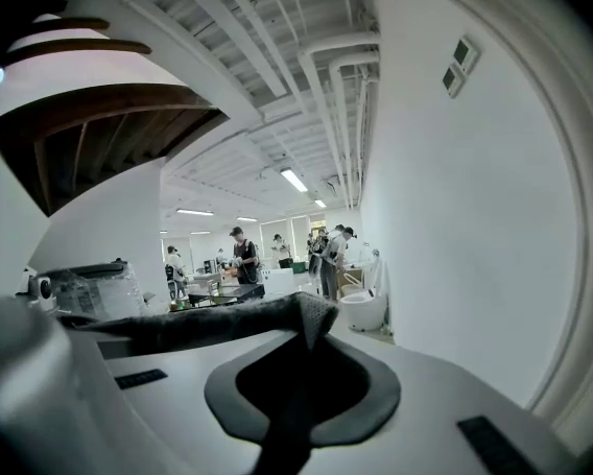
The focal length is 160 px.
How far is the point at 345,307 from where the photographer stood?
200.9 cm

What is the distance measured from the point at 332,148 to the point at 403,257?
63.54 inches

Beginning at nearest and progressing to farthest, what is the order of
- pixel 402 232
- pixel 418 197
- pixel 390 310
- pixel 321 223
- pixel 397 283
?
pixel 418 197 → pixel 402 232 → pixel 397 283 → pixel 390 310 → pixel 321 223

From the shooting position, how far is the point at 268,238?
531.0 centimetres

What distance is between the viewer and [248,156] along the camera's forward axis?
2.158m

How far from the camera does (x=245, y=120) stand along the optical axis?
4.615 feet

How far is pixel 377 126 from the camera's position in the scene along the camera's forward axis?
4.210 ft

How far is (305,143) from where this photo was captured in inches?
90.27

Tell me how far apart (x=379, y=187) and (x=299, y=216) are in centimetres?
354.4

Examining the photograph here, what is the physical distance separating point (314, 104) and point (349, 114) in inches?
18.39

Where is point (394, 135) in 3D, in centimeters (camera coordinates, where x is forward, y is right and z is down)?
(92.3, 68.6, -75.6)

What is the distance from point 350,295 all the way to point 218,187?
11.536ft

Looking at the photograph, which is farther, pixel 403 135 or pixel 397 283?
pixel 397 283

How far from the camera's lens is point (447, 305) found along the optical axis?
494 millimetres

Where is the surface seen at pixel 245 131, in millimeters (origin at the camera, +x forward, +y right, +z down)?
(1542, -561, -1164)

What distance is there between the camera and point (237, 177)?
3.142 meters

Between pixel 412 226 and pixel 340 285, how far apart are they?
2.509 meters

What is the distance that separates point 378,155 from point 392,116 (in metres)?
0.709

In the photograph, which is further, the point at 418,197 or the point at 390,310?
the point at 390,310

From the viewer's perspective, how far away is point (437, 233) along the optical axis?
23.08 inches

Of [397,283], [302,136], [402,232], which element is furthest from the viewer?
[302,136]

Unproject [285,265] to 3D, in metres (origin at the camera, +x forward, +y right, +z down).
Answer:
(5.214, -0.372, 0.939)

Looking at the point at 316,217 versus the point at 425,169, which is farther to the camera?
the point at 316,217
